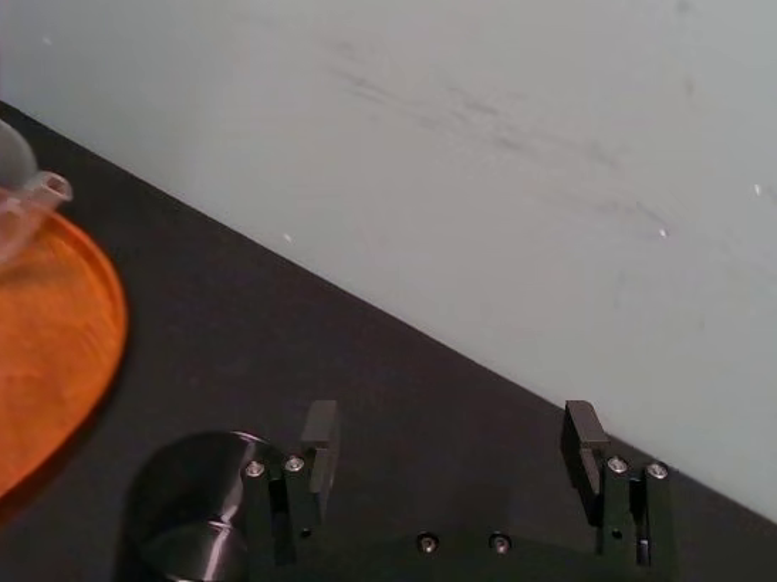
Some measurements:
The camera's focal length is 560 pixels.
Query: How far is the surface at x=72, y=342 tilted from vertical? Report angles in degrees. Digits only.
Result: 89
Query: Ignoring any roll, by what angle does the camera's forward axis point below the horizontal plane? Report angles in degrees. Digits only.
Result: 30
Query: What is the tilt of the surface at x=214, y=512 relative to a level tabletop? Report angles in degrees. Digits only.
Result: 85
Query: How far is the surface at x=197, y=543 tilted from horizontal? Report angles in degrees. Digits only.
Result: 11
